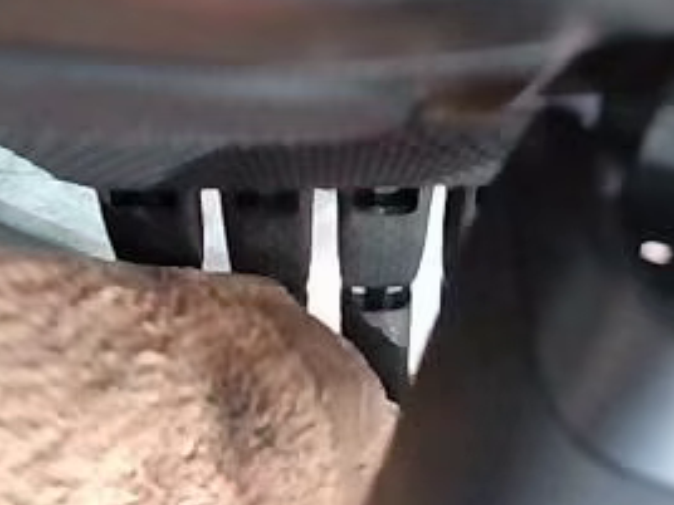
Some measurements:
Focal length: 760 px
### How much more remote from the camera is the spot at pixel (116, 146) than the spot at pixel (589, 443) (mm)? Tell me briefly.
by 39 mm

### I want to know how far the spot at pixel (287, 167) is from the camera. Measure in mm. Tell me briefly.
93 mm, roughly.

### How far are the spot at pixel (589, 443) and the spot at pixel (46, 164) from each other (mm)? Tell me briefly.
Best guess: 70 mm.

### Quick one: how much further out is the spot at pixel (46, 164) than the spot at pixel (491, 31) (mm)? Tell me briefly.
Just about 39 mm.

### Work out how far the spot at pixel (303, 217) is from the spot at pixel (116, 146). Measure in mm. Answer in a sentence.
My estimate is 52 mm.

